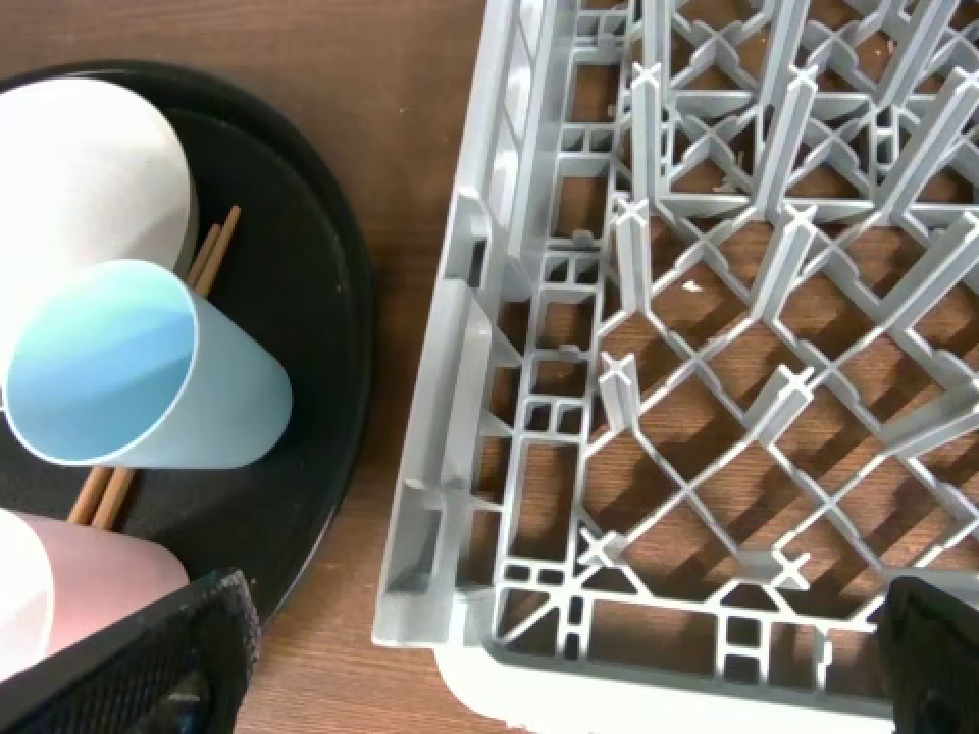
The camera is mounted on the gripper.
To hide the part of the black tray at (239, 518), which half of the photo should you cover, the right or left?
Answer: Left.
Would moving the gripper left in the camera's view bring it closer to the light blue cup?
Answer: Yes.
